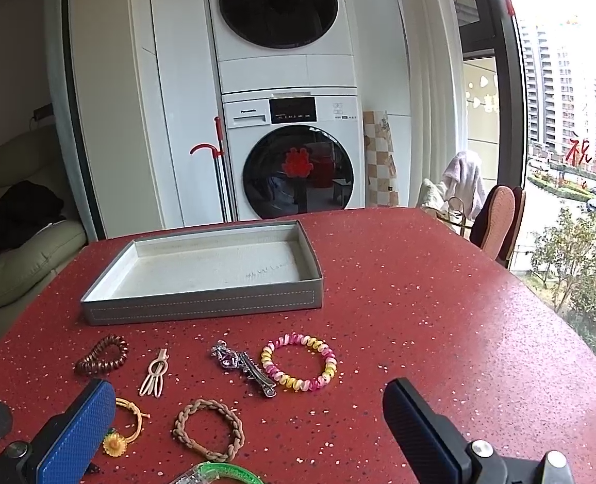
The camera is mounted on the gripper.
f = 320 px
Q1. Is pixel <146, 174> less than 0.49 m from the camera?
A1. no

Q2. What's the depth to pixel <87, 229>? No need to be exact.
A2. The z-distance from the camera to pixel <87, 229> is 111 cm.

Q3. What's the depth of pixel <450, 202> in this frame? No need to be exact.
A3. The estimated depth of pixel <450, 202> from the camera is 95 cm.

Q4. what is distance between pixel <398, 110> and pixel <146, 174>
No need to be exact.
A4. The distance separating pixel <398, 110> and pixel <146, 174> is roughly 126 cm.

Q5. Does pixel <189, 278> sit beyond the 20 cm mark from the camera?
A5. yes

